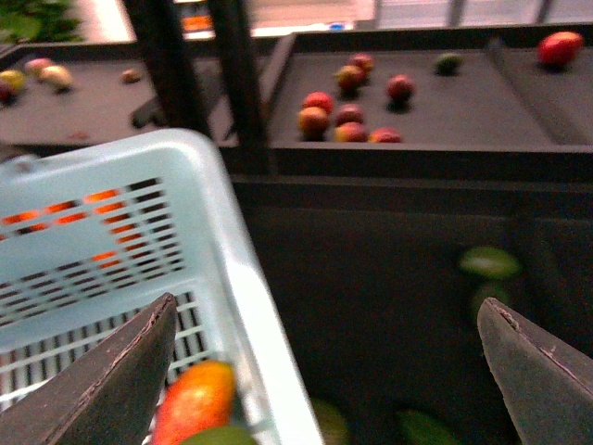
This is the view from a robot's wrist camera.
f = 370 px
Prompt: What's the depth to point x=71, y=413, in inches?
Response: 2.4in.

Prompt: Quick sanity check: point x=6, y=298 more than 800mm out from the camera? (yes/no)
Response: no

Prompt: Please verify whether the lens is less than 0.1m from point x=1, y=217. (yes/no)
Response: no

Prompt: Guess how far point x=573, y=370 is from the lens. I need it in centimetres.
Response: The depth is 7.1cm.

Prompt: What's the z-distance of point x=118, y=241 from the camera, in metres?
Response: Depth: 0.331m.

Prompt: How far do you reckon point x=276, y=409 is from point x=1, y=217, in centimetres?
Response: Around 23.8cm, point to point.

